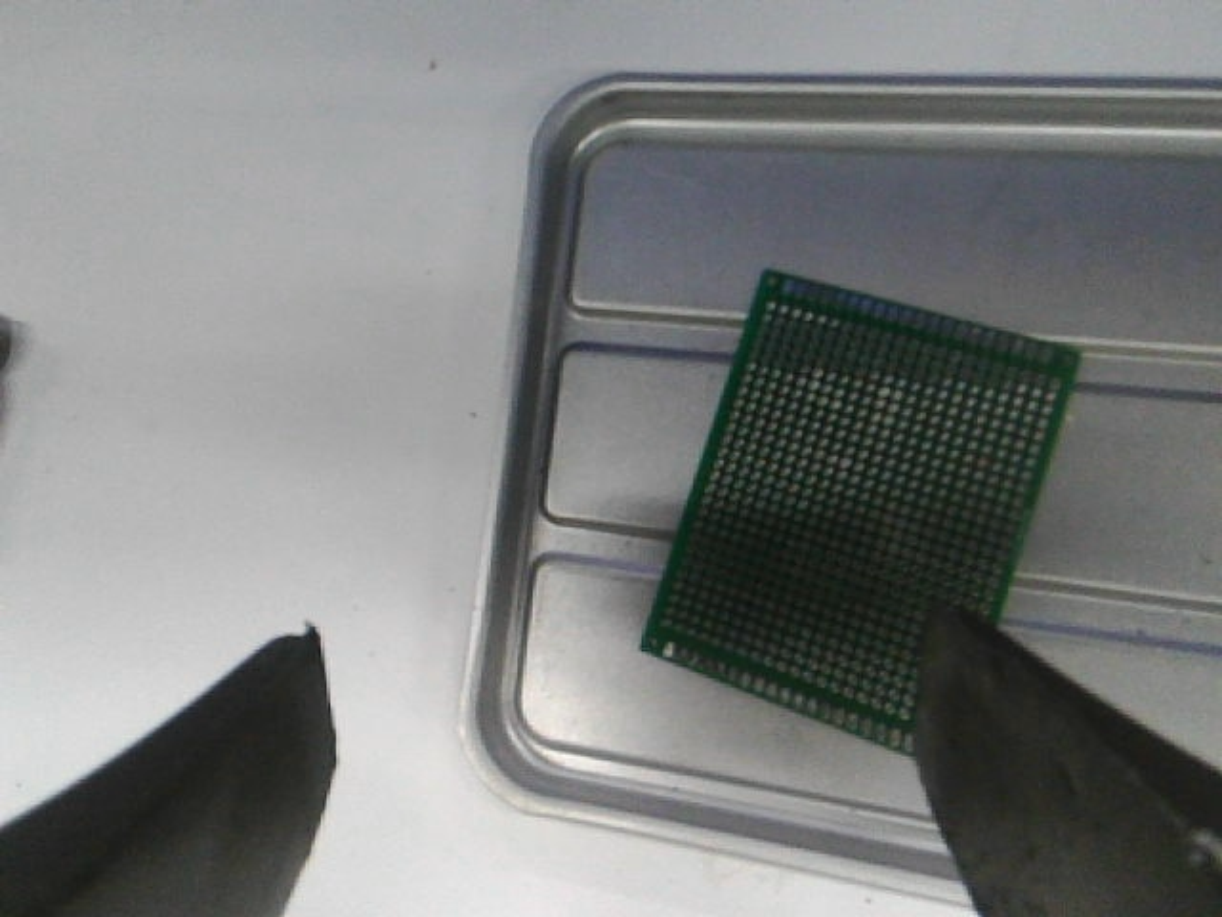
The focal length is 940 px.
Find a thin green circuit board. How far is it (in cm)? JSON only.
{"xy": [884, 434], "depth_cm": 18.1}
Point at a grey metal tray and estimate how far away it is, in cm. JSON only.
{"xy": [1051, 211], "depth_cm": 18.0}
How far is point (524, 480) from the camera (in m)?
0.196
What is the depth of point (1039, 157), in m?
0.181
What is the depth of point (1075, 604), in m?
0.171
